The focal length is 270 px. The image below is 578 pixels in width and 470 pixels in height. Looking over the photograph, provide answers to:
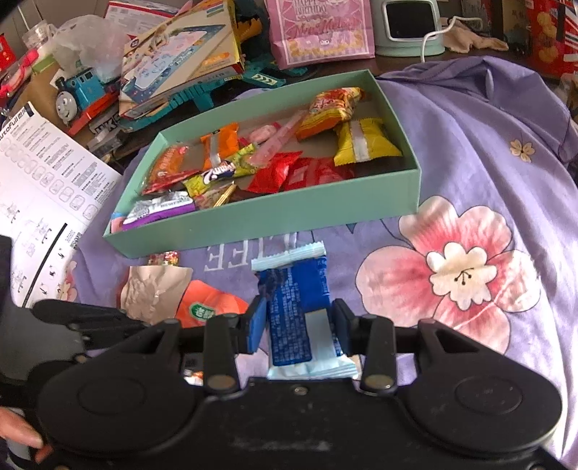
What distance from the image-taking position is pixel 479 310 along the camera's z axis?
175 mm

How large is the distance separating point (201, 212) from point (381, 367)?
229 mm

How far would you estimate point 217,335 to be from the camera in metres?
0.076

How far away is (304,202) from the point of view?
23.8 centimetres

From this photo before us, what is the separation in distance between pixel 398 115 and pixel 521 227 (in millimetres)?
223

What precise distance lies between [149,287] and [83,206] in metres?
0.449

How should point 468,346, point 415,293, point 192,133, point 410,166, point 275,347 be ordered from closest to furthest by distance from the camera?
point 468,346, point 275,347, point 415,293, point 410,166, point 192,133

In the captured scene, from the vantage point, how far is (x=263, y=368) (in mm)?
201

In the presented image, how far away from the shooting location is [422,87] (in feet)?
1.237

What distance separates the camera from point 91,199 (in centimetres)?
52.1

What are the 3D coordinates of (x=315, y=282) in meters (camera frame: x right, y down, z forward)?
(0.009, 0.024, 0.147)

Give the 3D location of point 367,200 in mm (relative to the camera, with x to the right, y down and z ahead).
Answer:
(61, -34, 233)

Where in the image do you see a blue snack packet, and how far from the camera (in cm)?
[294,307], 14.0 cm

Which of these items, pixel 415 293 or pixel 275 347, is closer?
pixel 275 347

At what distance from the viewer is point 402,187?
219 millimetres

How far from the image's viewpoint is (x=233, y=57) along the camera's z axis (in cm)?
42.9

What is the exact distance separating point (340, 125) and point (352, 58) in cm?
28.5

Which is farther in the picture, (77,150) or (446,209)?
(77,150)
